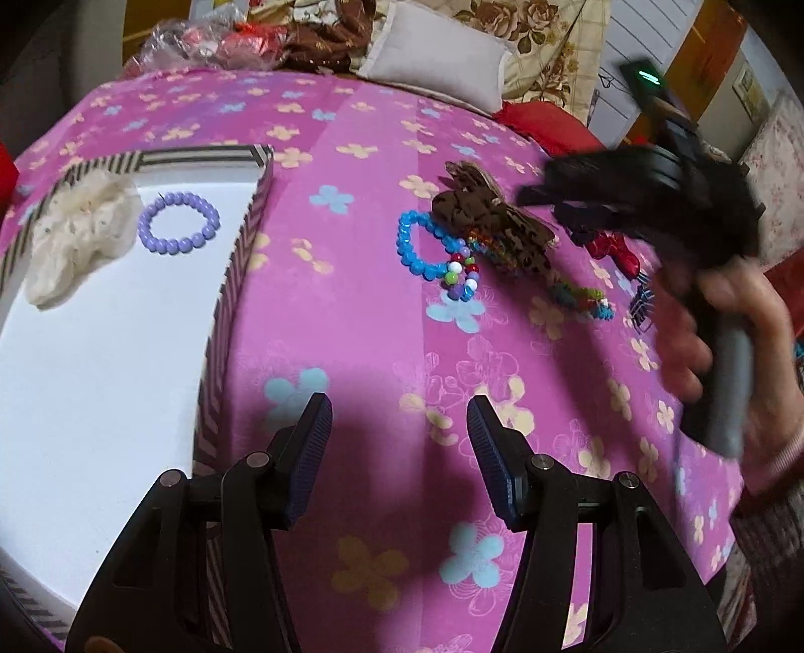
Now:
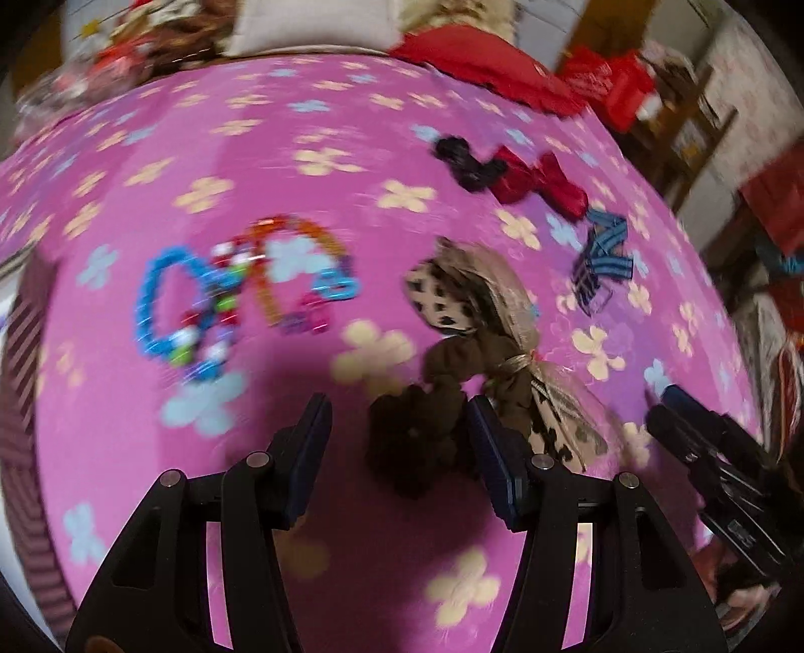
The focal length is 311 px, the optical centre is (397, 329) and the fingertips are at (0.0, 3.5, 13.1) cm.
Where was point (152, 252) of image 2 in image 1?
[393, 208]
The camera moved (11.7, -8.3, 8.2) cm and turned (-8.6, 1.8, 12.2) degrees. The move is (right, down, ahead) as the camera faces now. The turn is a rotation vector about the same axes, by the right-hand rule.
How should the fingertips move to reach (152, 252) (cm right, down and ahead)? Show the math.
Same point in image 1: (393, 208)
Lens distortion: too large to triangulate
Depth by eye ≈ 14.5 cm
Right of the camera ≈ -15.4 cm
Down from the camera ≈ -4.8 cm
Offset = (right, down, depth) - fingertips = (-15.4, -4.8, 14.5) - (0.0, 3.5, 13.1) = (-15.4, -8.3, 1.4) cm
Between the fingers? no
